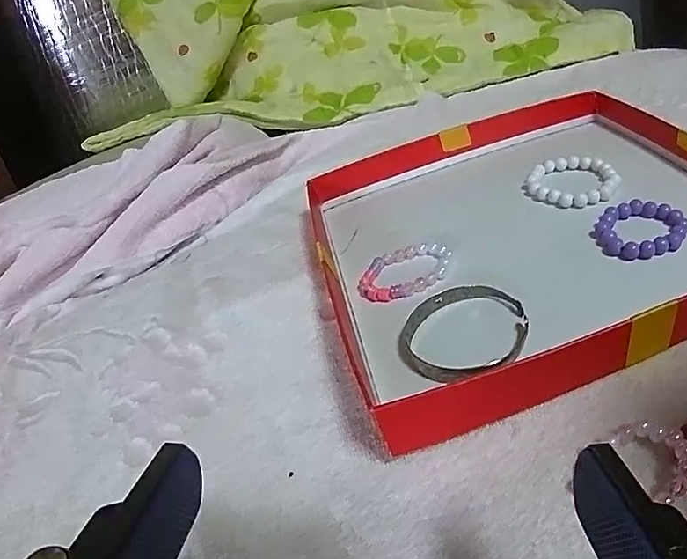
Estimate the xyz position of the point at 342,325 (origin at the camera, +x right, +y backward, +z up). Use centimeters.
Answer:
(0.0, -26.0, -2.2)

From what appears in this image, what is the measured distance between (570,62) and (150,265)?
0.570m

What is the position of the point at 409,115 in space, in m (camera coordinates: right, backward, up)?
(0.074, -0.598, 0.188)

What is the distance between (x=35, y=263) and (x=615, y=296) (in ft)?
1.757

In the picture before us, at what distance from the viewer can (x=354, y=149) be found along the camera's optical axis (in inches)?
21.99

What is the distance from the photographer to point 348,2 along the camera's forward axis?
76.9 cm

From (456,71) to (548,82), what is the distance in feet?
0.447

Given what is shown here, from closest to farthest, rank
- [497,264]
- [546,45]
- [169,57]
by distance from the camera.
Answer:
[497,264]
[546,45]
[169,57]

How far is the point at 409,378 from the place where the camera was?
0.250 m

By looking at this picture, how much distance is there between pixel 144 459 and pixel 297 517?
10.1cm

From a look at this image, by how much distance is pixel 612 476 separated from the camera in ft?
0.299

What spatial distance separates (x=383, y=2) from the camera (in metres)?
0.759

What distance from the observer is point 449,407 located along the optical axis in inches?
8.10

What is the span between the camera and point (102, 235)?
0.516 meters

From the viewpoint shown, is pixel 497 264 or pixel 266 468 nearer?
pixel 266 468

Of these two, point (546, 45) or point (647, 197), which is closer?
point (647, 197)

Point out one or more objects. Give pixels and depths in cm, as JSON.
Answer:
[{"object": "red tray", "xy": [653, 333], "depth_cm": 20.5}]

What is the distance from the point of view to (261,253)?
1.379ft
